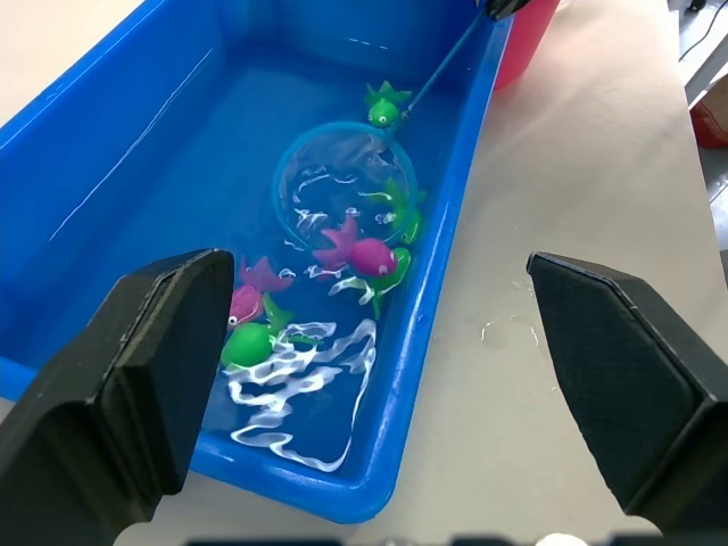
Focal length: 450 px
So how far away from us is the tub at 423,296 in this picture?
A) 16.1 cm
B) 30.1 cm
A
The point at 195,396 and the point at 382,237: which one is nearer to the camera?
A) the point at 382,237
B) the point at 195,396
B
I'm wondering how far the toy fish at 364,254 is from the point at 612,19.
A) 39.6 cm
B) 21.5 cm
A
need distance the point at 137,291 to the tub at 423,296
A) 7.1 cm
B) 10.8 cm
B
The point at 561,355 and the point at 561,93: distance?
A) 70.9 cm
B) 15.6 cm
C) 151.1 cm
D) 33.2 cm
D
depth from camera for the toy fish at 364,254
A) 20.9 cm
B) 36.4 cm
A
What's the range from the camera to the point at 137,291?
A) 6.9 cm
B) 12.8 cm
A
